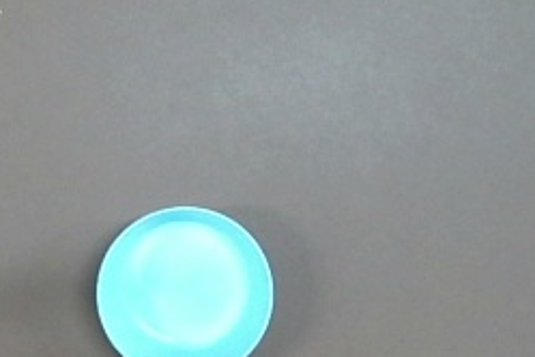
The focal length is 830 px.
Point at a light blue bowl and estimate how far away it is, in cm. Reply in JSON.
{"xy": [183, 287], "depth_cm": 60.5}
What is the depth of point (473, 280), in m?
0.601
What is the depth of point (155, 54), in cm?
58.0
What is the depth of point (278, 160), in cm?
59.1
